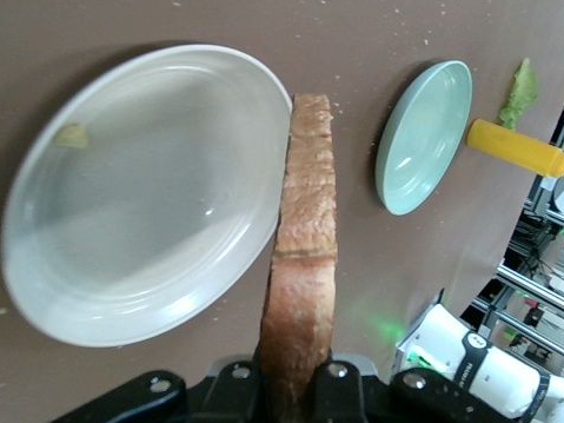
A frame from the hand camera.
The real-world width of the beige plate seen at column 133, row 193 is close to 199 millimeters.
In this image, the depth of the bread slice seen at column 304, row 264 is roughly 124 millimeters.
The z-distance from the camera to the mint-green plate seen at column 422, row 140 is 598 millimeters.
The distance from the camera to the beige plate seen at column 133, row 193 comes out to 272 millimeters.
